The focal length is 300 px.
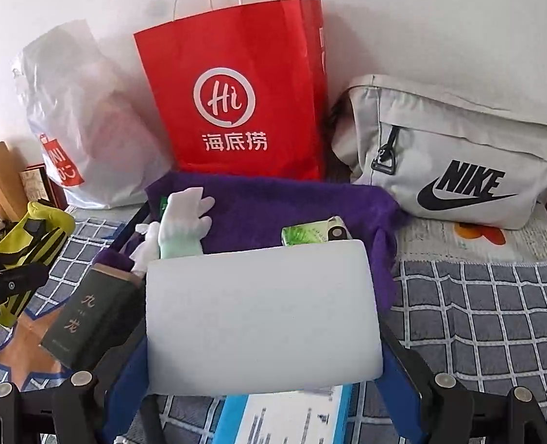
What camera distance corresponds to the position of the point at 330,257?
10.5 centimetres

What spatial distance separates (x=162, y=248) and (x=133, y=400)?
0.288m

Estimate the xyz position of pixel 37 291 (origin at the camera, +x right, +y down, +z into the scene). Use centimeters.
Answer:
(-36.6, 10.3, 34.9)

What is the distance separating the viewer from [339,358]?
8.9 cm

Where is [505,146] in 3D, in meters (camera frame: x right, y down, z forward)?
(0.291, -0.100, 0.284)

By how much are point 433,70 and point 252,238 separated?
37.2cm

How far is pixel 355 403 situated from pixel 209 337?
19.1cm

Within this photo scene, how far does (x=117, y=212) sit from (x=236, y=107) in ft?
0.903

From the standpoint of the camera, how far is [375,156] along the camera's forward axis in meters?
0.367

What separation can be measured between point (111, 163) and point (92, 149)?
40 millimetres

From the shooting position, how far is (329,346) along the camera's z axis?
91mm

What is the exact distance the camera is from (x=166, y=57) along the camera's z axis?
1.094 feet

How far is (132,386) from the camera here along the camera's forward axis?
74 mm

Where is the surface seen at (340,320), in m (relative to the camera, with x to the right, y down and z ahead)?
(0.023, 0.033, 0.095)

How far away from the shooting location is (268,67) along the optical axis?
31.8cm

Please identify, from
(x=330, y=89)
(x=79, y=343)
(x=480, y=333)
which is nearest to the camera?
(x=79, y=343)

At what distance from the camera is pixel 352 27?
1.180 ft

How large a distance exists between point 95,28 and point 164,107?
272mm

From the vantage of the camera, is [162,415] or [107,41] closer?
[162,415]

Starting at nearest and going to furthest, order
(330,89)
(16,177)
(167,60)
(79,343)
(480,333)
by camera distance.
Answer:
(79,343)
(480,333)
(167,60)
(330,89)
(16,177)

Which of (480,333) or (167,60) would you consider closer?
(480,333)

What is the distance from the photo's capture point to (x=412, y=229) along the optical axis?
0.365 metres

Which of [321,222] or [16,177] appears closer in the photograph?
[321,222]
